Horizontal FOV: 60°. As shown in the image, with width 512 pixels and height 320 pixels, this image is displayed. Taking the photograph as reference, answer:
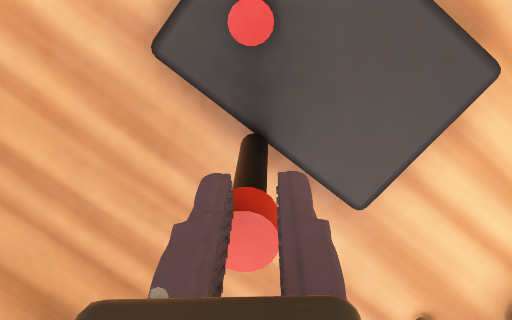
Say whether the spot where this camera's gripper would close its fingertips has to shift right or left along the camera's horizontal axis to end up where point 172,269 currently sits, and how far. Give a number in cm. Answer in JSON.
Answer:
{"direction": "left", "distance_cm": 2.0}

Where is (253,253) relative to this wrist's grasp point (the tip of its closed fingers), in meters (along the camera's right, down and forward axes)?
(-0.001, 0.027, 0.018)

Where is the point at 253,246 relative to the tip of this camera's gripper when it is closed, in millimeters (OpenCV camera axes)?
(-1, 24, 17)

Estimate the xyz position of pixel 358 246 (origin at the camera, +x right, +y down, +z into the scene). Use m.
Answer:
(0.083, 0.070, 0.359)

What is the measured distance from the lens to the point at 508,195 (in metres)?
0.340

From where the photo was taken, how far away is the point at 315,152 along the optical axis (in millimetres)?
288

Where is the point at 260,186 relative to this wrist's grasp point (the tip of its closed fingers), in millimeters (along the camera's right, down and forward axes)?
(3, 1, 50)

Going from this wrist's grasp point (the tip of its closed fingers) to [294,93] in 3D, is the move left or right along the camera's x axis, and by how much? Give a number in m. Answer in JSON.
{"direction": "right", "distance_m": 0.024}

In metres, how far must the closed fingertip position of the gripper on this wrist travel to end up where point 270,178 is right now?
0.171

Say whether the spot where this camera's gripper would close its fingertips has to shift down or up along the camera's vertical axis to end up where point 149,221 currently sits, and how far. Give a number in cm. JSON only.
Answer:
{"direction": "down", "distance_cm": 3.7}

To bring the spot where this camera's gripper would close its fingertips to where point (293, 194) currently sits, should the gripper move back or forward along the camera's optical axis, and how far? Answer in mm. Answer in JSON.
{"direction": "back", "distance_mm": 23}

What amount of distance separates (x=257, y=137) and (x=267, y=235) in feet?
0.347

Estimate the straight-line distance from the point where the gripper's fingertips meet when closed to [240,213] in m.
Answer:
0.016

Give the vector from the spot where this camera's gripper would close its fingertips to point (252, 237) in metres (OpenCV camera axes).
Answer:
(-0.001, 0.020, 0.015)

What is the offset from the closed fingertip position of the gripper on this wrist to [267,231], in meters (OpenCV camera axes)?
(0.005, 0.017, 0.014)

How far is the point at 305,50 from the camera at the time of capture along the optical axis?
26.4 centimetres

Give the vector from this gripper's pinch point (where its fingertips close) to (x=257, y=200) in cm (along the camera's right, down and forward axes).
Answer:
(0.1, 0.5, 2.1)

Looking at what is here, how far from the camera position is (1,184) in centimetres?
34.6
